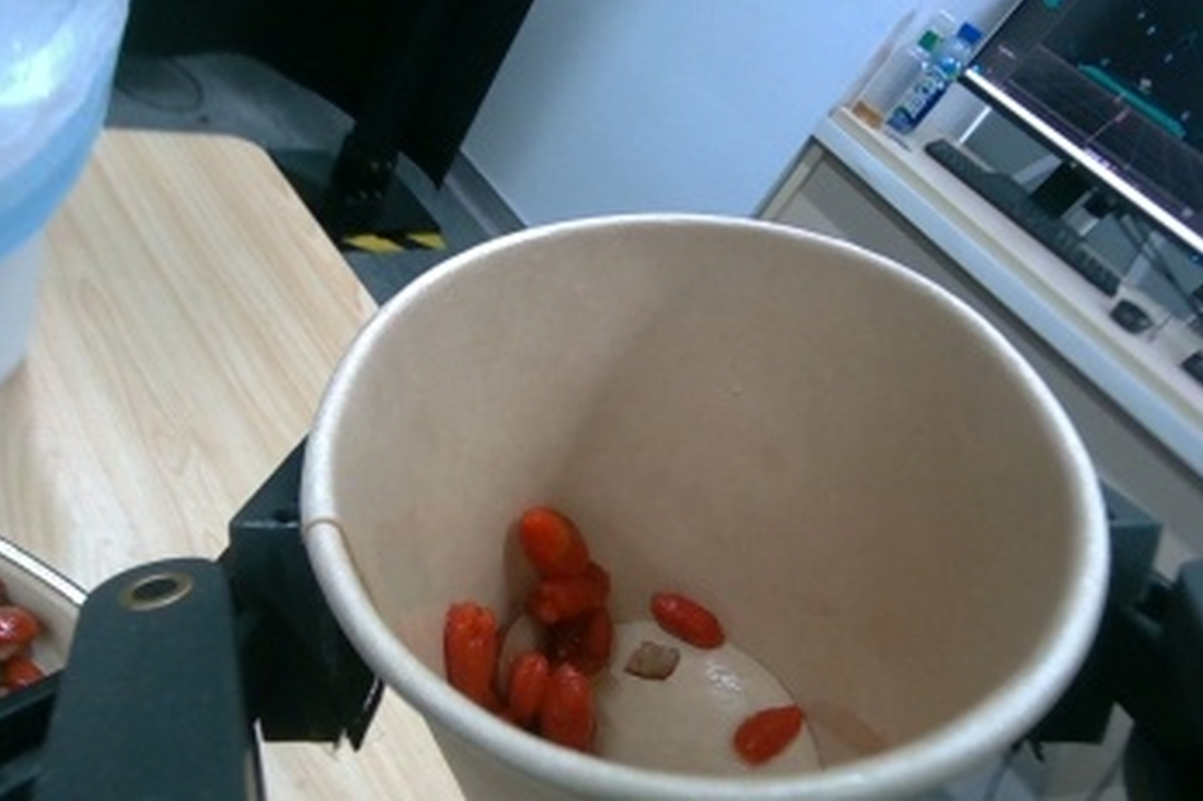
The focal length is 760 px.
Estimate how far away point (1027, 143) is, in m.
1.833
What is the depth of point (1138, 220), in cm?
145.6
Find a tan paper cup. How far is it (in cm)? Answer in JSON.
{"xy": [691, 376], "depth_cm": 12.6}
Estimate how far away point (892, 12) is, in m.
1.240
